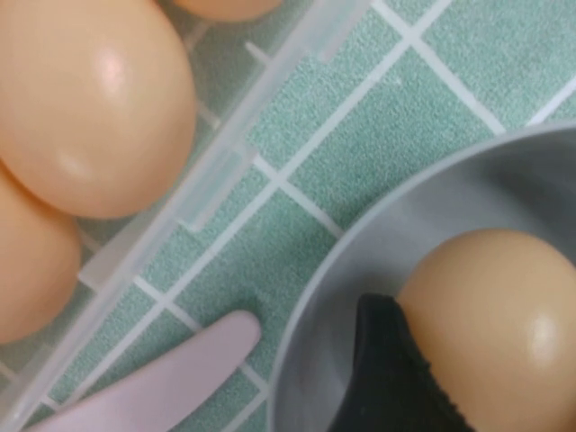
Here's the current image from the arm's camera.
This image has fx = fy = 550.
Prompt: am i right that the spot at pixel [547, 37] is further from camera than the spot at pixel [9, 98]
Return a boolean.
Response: true

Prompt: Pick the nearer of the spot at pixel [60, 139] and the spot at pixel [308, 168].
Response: the spot at pixel [60, 139]

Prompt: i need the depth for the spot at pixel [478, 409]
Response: 9.9 centimeters

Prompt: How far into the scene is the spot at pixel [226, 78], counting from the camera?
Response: 14.9 centimeters

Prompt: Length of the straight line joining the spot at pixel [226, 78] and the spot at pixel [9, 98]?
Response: 6.1 centimeters

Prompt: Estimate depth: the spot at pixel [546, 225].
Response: 15.2 centimeters

